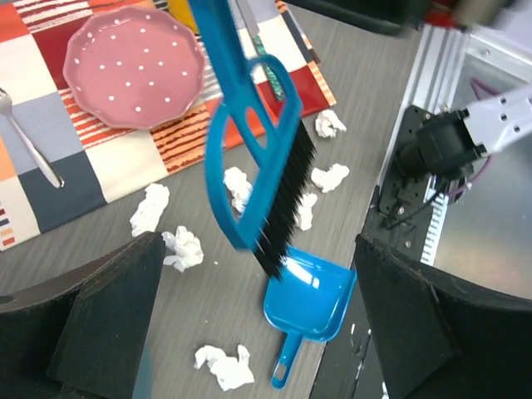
If you compare how far the blue dustpan at x=305, y=303 and the blue hand brush at x=263, y=229 are from the gripper's fingertips, which one is farther?
blue dustpan
which way does the metal utensil at x=56, y=180 need to move to get to the blue dustpan at x=305, y=303? left or right?
right
If the placemat at x=104, y=164 were picked up and set down at the blue hand brush at x=263, y=229, which way would it have moved across the image: left or right?
right
Camera-relative depth: does the placemat at x=104, y=164 move closer or farther to get to the blue hand brush at x=263, y=229?
closer
Relative to the photo, should the blue hand brush at x=263, y=229 be pushed down or up so it arrives at the placemat at x=104, y=164?
up
If someone slid the metal utensil at x=56, y=180 over to the blue dustpan at x=305, y=303, would it travel up or down in the frame?
down
